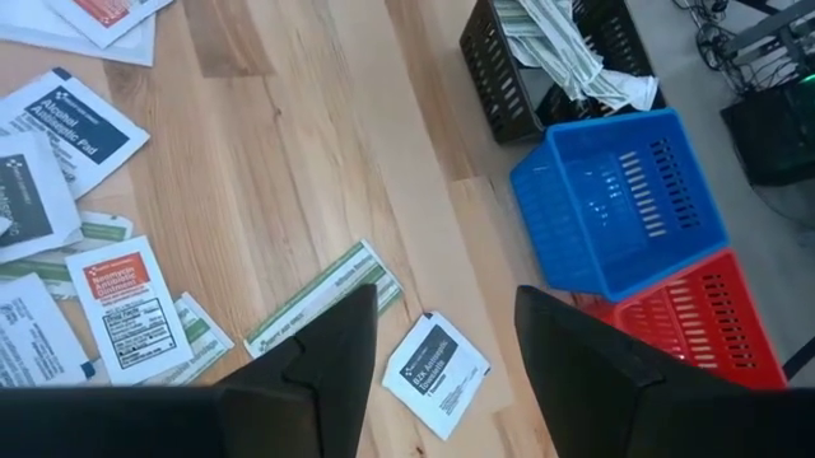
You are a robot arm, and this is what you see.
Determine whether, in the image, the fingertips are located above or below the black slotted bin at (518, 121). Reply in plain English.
The fingertips appear below the black slotted bin at (518, 121) in the image.

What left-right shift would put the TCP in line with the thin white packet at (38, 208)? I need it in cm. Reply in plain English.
Close to 16.7 cm left.

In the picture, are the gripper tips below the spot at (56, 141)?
Yes.

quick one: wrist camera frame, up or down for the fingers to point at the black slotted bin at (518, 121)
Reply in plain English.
Up, in the image.

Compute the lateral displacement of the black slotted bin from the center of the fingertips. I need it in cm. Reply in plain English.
6.2 cm right, more or less.

